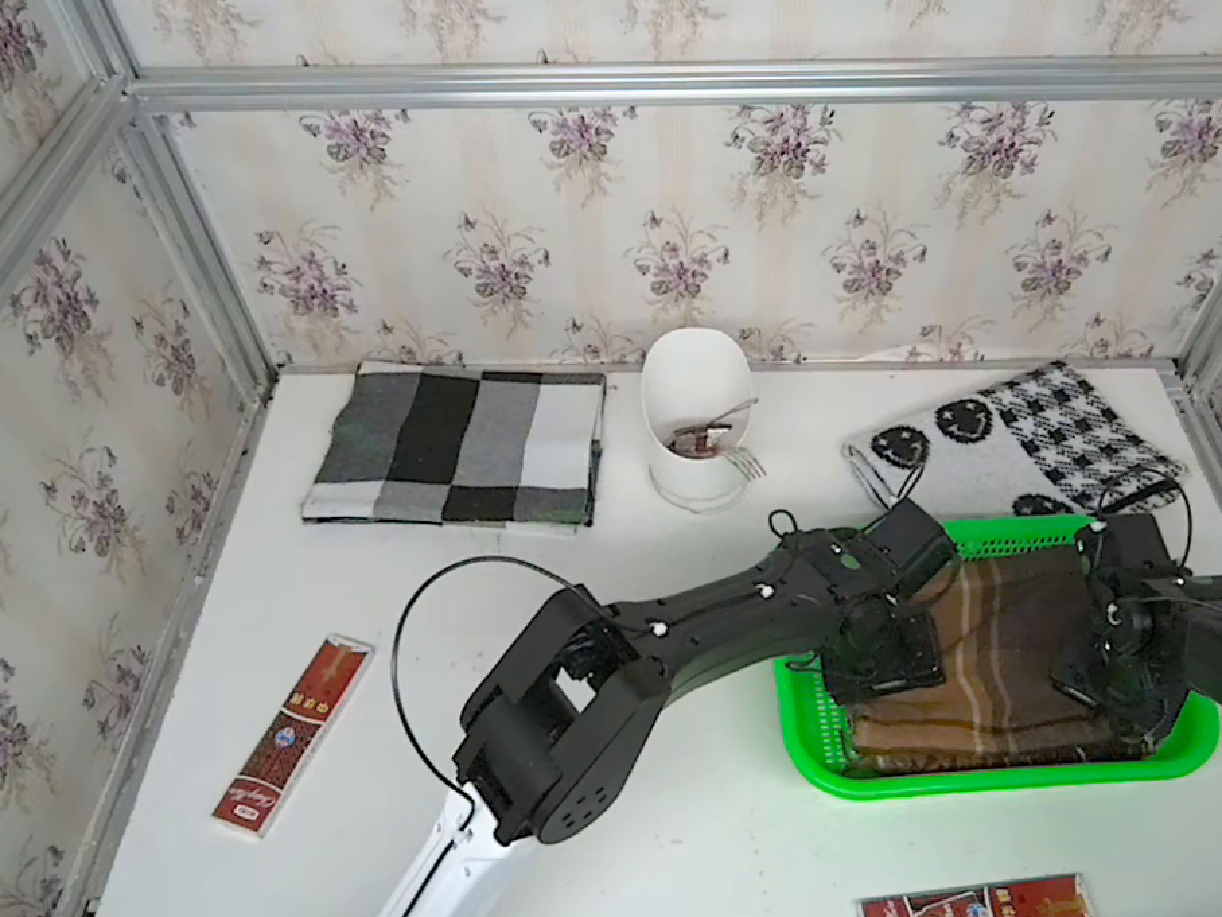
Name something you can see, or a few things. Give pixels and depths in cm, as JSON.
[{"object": "black white checkered scarf", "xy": [411, 445], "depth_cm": 112.2}, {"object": "red flat packet front", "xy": [1042, 909], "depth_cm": 80.9}]
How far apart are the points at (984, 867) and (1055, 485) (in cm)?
41.6
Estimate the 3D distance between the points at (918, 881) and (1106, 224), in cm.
75.4
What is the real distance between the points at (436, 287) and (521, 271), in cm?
10.6
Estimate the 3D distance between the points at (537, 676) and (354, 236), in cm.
72.7
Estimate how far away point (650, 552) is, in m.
1.090
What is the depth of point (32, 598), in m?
0.860
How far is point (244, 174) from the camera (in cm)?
106.1
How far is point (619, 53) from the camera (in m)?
0.971
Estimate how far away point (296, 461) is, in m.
1.135
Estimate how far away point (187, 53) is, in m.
0.951
